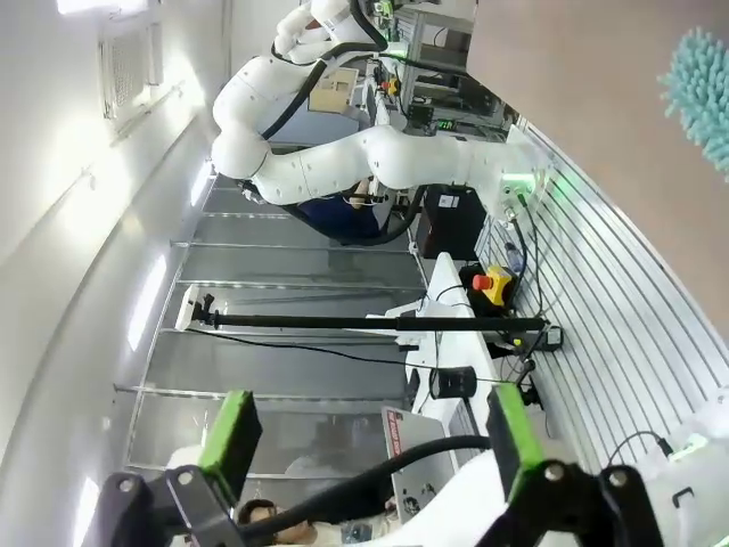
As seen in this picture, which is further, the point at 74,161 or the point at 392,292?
the point at 392,292

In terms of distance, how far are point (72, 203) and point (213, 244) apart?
2.328 m

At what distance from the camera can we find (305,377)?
3725 mm

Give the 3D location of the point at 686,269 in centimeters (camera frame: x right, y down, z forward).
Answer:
(34.4, -1.3, 34.6)

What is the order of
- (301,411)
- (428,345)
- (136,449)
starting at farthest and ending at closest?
(301,411) > (136,449) > (428,345)

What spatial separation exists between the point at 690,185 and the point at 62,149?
8.802 feet

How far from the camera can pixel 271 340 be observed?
387.9 centimetres

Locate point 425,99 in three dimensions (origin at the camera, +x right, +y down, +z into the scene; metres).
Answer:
(0.391, -1.168, 2.450)

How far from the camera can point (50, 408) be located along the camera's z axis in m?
1.963

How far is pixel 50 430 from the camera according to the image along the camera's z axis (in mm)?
1937

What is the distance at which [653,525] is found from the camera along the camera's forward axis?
65mm

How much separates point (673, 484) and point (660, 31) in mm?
522

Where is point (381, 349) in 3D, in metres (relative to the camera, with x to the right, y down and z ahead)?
(0.166, 0.676, 4.107)

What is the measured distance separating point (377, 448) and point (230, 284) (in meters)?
2.204

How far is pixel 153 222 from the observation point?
3.565 metres

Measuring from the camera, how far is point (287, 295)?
423.6cm

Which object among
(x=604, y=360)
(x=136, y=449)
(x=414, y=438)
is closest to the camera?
(x=604, y=360)

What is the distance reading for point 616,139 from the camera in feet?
1.480

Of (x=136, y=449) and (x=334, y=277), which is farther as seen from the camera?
(x=334, y=277)

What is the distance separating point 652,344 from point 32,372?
271.0 cm

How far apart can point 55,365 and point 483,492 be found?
8.892 feet

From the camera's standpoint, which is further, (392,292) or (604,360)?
(392,292)

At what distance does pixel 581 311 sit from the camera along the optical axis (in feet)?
2.398
